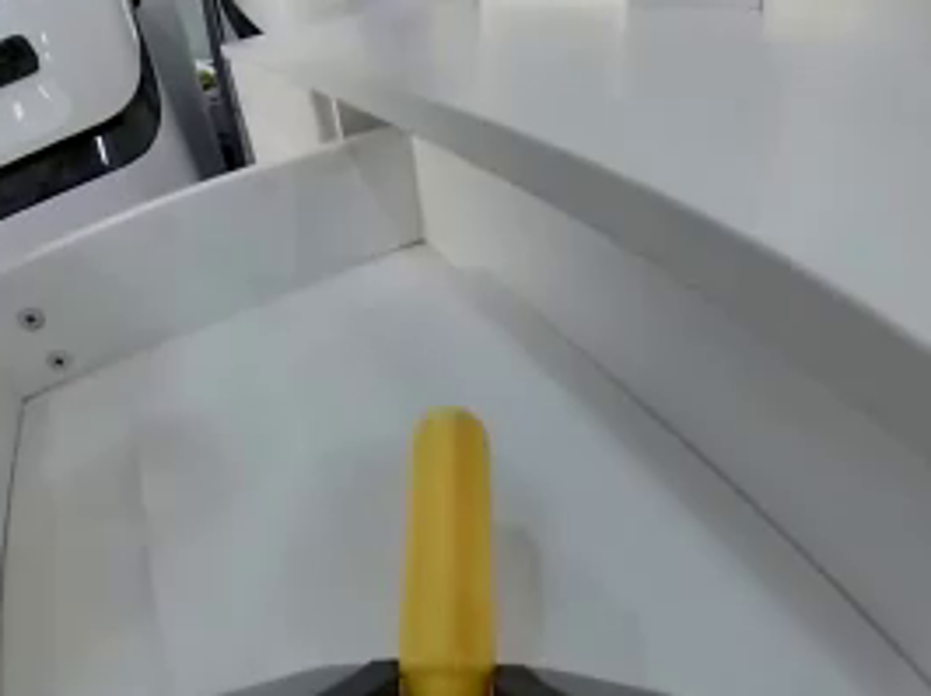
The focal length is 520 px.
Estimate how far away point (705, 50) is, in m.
0.222
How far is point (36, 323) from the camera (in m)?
0.256
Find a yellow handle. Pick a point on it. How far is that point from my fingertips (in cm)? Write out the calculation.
Where the fingertips would meet: pixel (420, 662), depth ≈ 10.7 cm
Yellow handle: pixel (449, 487), depth ≈ 12.6 cm
Ahead = object depth - fingertip depth = 12.6 - 10.7 = 1.9 cm
Right of the fingertips ≈ 0.6 cm
Down from the fingertips ≈ -3.5 cm
Straight-line distance = sqrt(ahead^2 + right^2 + down^2) = sqrt(1.9^2 + 0.6^2 + (-3.5)^2) = 4.0 cm
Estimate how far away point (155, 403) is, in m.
0.254
